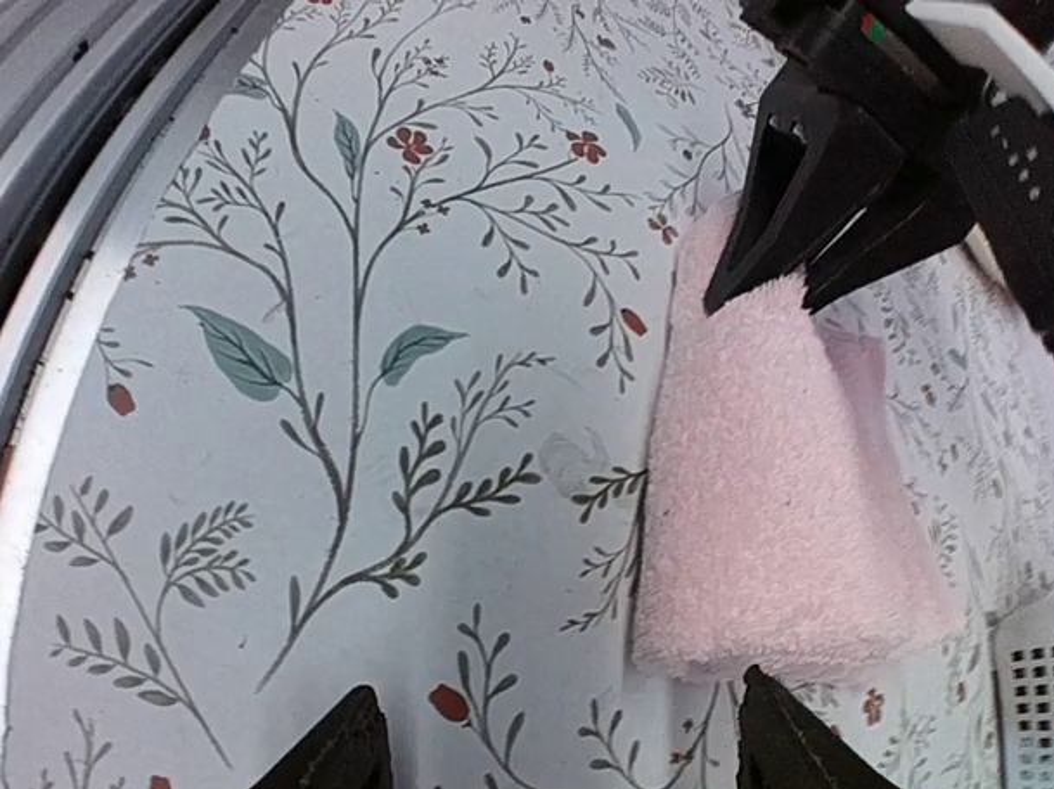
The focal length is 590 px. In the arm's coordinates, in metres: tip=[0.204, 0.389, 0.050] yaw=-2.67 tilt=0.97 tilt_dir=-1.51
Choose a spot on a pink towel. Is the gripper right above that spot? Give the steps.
Pink towel: pixel (790, 561)
Spot straight below the gripper: (472, 698)
Offset right in the image ≈ 0.050 m
Offset up in the image ≈ 0.027 m
Image right, in the arm's axes = (cos(yaw), sin(yaw)) = (cos(-2.67), sin(-2.67)) = (-0.891, -0.454)
Image up, in the arm's axes = (-sin(yaw), cos(yaw)) = (0.454, -0.891)
Move = offset right * image right + offset up * image up = 0.050 * (-0.891, -0.454) + 0.027 * (0.454, -0.891) = (-0.032, -0.047) m
New position = tip + move = (0.204, 0.389) + (-0.032, -0.047) = (0.172, 0.342) m
Distance to move = sqrt((-0.032)^2 + (-0.047)^2) = 0.057 m
Lined up (within 0.02 m)? 0.057 >= 0.02, so no
